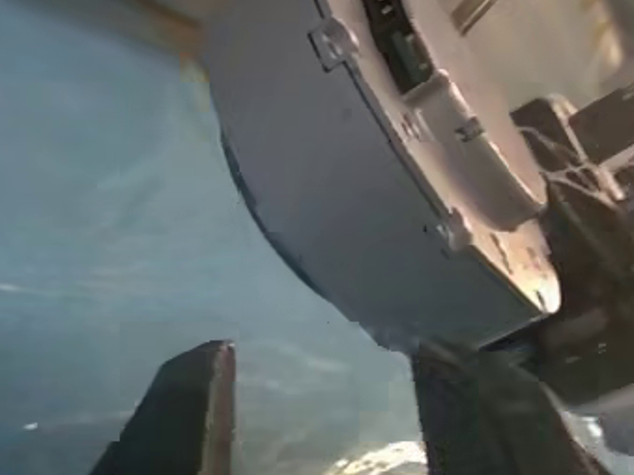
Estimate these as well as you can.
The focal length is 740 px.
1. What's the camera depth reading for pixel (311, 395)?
350 mm
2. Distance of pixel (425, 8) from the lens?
157 mm
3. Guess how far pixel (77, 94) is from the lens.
444 mm
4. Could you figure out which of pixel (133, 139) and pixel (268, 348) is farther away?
pixel (133, 139)
